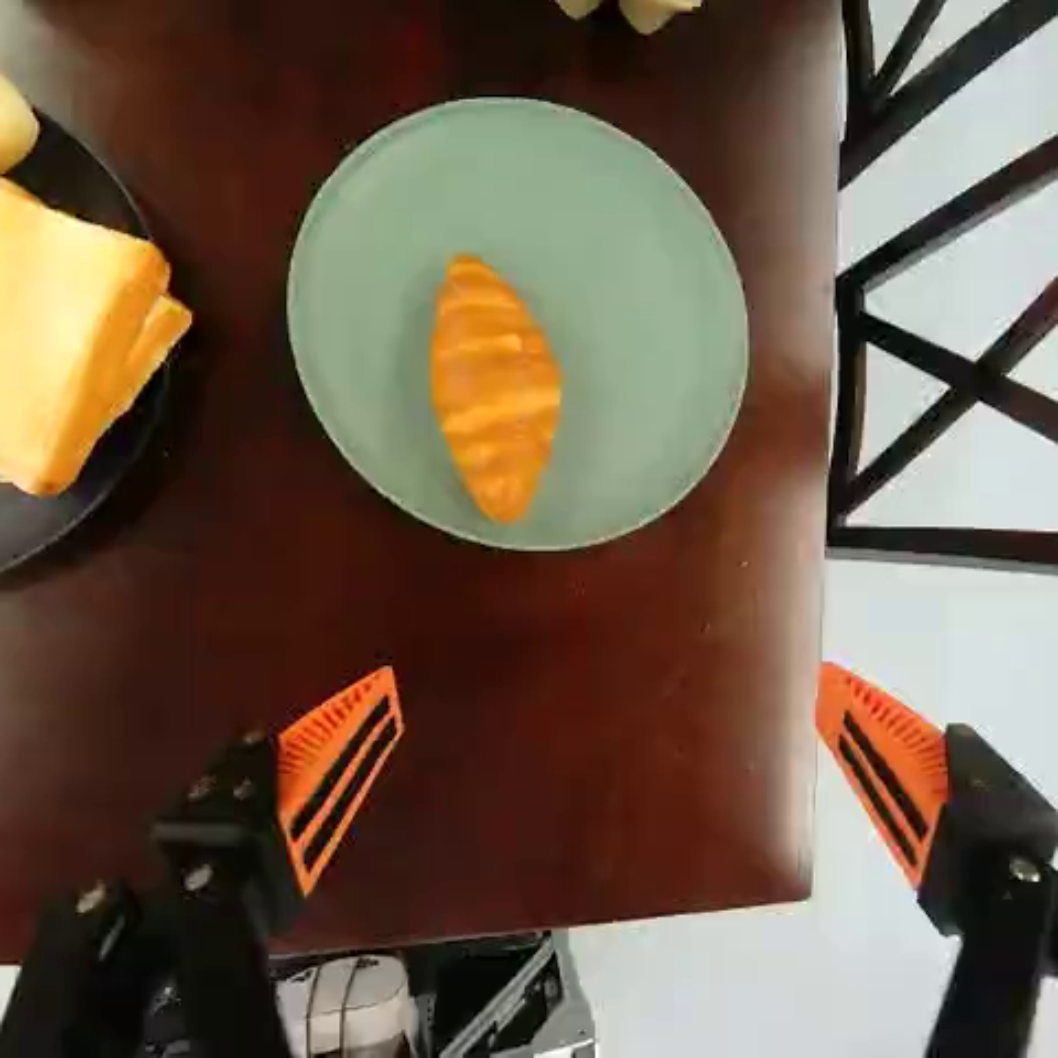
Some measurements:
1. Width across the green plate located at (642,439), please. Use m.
0.256 meters
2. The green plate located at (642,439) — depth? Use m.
0.316 meters
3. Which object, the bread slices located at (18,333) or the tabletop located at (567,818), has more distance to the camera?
The tabletop
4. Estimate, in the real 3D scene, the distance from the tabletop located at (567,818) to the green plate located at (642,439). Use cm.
22.9 centimeters
